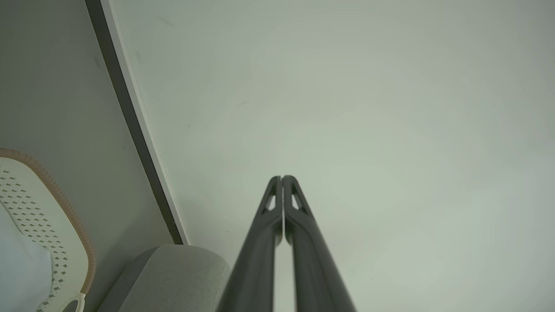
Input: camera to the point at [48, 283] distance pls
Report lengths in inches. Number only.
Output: 12.9
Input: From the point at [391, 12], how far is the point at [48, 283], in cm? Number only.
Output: 82.9
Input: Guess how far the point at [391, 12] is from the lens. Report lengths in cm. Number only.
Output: 44.0
